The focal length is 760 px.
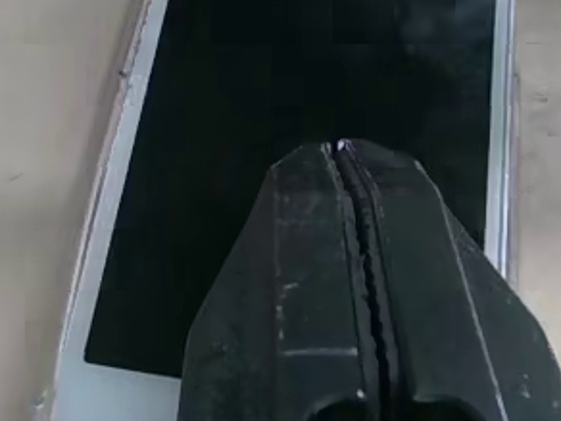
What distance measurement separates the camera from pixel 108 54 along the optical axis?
0.117m

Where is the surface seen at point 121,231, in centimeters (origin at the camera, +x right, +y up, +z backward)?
(-2.2, -0.3, -10.4)

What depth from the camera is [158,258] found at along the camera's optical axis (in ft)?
0.338

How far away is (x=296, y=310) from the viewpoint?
0.064 metres

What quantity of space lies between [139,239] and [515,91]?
0.211ft

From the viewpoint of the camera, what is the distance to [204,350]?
65 millimetres

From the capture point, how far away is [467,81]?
11.7 cm

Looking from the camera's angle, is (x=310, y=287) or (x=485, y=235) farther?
(x=485, y=235)

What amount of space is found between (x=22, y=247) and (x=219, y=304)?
1.89 inches

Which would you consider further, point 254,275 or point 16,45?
point 16,45

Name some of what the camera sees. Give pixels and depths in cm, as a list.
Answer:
- white smartphone [310,43]: 11.7 cm

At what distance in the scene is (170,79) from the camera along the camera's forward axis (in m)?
0.114

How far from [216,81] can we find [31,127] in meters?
0.029

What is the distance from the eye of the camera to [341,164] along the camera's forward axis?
9.1cm

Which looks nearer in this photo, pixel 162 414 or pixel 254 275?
pixel 254 275

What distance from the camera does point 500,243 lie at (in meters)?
0.107

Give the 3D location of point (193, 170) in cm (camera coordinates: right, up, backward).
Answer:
(-1.3, 0.6, -10.9)

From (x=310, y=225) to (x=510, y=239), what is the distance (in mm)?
46
